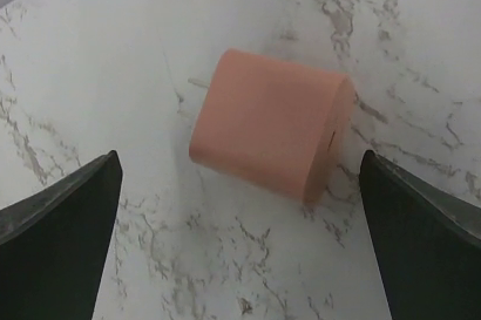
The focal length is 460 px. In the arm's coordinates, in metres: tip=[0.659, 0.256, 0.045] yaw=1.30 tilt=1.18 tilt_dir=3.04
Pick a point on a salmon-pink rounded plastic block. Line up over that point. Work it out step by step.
Salmon-pink rounded plastic block: pixel (272, 122)
Where the gripper would land: (239, 167)
Offset right in the picture ≈ 0.013 m
Offset up in the picture ≈ 0.012 m
Picture right, in the arm's axes = (cos(yaw), sin(yaw)) = (cos(1.30), sin(1.30)) = (0.267, 0.964)
Picture up, in the arm's axes = (-sin(yaw), cos(yaw)) = (-0.964, 0.267)
Move = offset right · picture right + offset up · picture up = 0.013 · (0.267, 0.964) + 0.012 · (-0.964, 0.267) = (-0.008, 0.016) m
New position = tip + move = (0.659, 0.256) + (-0.008, 0.016) = (0.651, 0.272) m
Distance to move = √((-0.008)² + 0.016²) = 0.018 m
Already lined up (within 0.02 m)? 0.018 < 0.02, so yes
